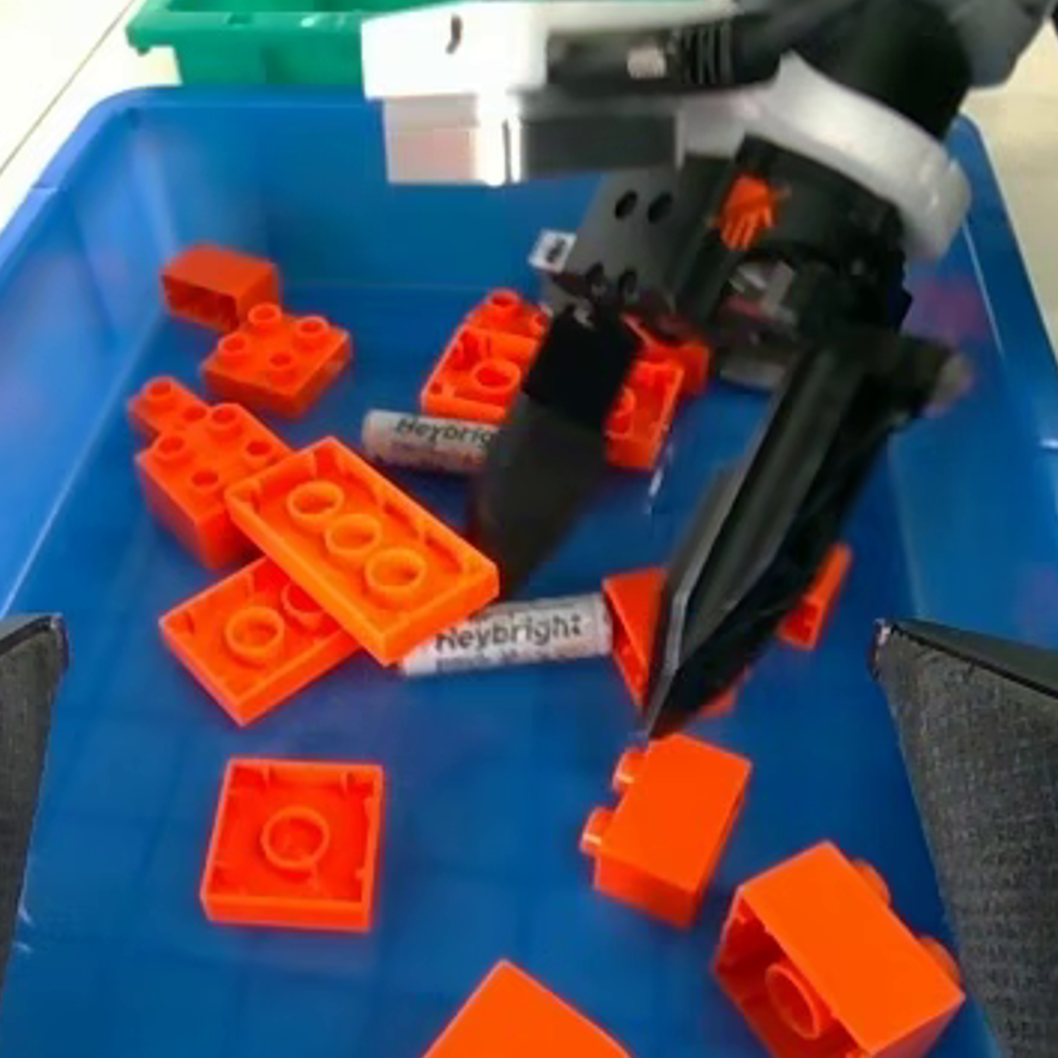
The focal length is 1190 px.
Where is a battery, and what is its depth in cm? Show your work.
Position in the image: (557, 629)
Opposite edges: (423, 644), (610, 624)
Apparent size = √((610 − 423)² + (644 − 624)²) = 188 px
Physical size ≈ 3.8 cm
Distance from the camera = focal length × physical size ÷ apparent size = 1190 × 3.8 ÷ 188 = 24.1 cm
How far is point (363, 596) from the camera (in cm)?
24.0
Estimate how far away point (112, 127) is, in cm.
31.6
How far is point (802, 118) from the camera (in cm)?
19.5
